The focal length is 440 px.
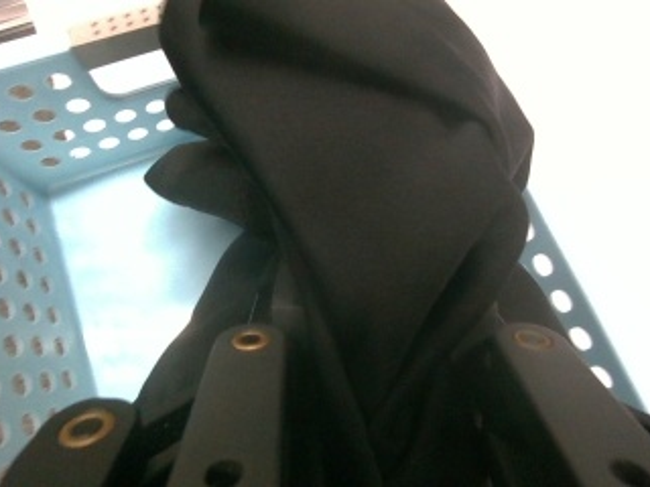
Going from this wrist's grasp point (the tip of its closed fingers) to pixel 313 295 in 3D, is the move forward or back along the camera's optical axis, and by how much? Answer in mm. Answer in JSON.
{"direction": "back", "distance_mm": 28}

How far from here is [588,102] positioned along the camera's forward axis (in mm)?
272

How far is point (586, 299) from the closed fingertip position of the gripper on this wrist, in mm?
95

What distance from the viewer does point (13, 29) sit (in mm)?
258

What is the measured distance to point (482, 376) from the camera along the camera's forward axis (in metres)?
0.07

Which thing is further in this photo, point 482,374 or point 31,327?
point 31,327

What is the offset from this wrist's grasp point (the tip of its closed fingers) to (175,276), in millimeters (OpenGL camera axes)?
(-86, -10, -112)

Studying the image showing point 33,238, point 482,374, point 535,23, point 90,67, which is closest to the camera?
point 482,374

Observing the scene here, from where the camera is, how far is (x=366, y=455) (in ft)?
0.23

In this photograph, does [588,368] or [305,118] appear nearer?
[588,368]

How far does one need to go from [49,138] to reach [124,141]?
0.03 meters

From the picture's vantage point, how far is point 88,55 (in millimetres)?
170

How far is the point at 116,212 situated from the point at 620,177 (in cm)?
28.8

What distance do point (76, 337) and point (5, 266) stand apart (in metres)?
0.05

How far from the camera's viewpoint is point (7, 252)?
0.592ft

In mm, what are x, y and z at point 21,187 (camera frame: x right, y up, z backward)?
(-146, 27, -210)

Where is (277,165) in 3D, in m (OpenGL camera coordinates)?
(-0.010, 0.016, -0.093)

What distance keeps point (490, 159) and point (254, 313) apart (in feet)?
0.20

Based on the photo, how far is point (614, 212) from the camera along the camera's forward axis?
0.26 meters

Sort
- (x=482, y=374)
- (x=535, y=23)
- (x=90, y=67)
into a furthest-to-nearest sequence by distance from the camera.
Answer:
(x=535, y=23) → (x=90, y=67) → (x=482, y=374)

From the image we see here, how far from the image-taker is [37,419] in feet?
0.53

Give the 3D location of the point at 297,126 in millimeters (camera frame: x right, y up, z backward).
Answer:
(-6, 25, -96)

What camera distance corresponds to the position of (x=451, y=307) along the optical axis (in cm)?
8.4

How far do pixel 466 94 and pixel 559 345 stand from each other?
61 mm

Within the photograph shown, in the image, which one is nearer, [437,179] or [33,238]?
[437,179]

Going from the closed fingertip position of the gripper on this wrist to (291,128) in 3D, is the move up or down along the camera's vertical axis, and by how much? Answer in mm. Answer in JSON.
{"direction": "up", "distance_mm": 32}
